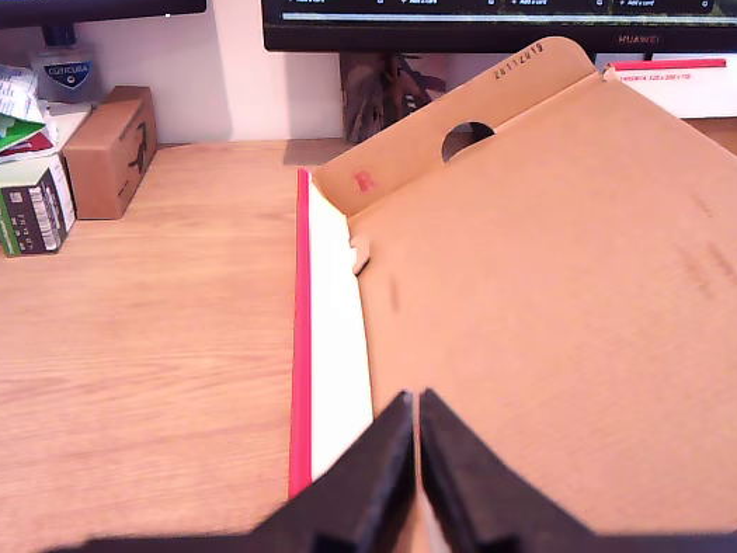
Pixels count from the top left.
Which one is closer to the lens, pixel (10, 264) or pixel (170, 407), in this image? Pixel (170, 407)
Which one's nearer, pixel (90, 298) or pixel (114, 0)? Pixel (90, 298)
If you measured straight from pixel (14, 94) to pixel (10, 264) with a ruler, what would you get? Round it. 5 inches
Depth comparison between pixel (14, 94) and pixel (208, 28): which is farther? Pixel (208, 28)
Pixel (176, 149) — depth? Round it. 23 inches
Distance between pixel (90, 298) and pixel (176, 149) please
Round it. 10 inches
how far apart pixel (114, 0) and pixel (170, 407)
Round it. 13 inches
